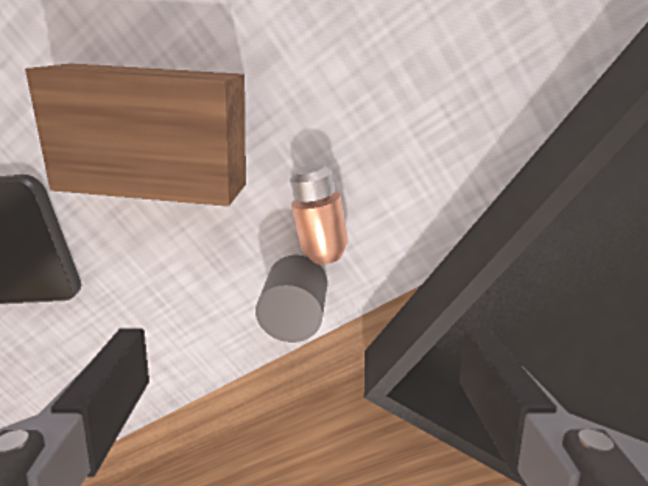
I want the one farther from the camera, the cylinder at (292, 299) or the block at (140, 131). The cylinder.
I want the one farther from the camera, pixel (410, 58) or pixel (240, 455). Pixel (240, 455).
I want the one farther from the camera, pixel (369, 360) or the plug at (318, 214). Pixel (369, 360).
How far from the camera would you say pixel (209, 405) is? Approx. 27.4 cm.
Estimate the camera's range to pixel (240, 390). Approx. 26.6 cm.
